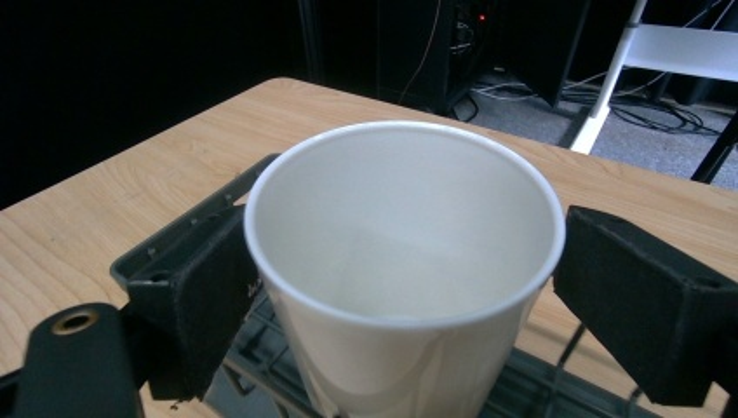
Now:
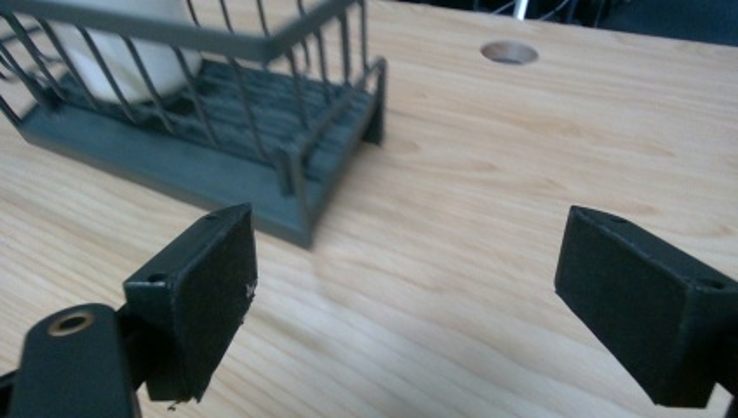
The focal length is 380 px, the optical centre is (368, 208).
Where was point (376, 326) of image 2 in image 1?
out of view
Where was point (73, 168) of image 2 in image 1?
out of view
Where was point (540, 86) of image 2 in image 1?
out of view
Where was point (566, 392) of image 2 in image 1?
out of view
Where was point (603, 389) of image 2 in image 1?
out of view
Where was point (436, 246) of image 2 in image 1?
out of view
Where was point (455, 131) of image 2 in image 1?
out of view
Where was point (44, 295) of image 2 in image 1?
out of view
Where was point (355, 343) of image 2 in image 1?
out of view
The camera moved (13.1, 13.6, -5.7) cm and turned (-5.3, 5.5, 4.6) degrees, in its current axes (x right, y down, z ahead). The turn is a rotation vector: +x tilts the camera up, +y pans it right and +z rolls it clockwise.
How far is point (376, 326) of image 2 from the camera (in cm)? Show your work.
Match in image 1: out of view, so can't triangulate
Estimated depth ≈ 15.9 cm
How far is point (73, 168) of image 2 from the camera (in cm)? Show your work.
Match in image 1: out of view, so can't triangulate
Estimated depth ≈ 23.8 cm
